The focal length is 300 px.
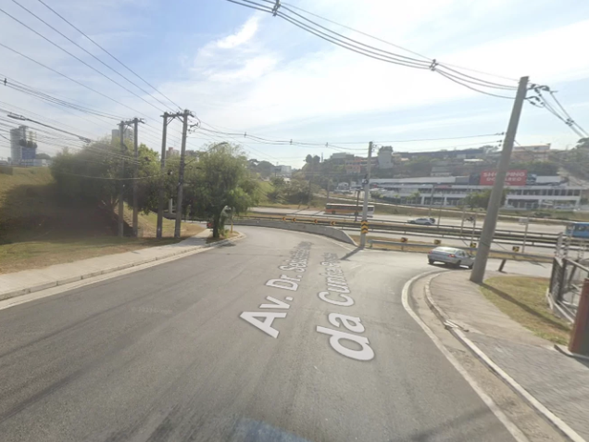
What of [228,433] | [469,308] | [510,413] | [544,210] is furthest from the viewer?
[544,210]

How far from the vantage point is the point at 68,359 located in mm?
4055

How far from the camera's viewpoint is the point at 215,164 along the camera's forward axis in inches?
948

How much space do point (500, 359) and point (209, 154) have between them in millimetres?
23192

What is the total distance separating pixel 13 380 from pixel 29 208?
26545 millimetres

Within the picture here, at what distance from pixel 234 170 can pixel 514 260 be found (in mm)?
24206

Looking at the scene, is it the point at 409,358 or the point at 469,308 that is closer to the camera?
the point at 409,358

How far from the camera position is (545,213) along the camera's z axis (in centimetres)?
4901

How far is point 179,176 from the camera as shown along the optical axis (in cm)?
2398

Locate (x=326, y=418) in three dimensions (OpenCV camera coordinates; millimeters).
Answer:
(338, 2136, 3300)

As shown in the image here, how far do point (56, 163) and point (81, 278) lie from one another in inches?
987

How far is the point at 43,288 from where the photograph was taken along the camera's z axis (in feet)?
24.5

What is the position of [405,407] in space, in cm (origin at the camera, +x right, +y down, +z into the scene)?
(131, 222, 368)

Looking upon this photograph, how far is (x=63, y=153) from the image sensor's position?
2691 centimetres

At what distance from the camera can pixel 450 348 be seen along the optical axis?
5.90 m

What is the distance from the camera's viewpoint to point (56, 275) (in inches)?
331

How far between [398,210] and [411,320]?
69.3 meters

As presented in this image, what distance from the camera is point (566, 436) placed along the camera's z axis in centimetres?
353

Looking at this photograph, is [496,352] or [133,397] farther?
[496,352]

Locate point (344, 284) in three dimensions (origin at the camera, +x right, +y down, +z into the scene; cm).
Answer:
(171, 221, 1069)

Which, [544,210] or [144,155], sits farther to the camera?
[544,210]

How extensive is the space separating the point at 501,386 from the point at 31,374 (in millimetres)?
6379

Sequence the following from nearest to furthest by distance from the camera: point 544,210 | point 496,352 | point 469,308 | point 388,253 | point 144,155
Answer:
point 496,352 < point 469,308 < point 388,253 < point 144,155 < point 544,210
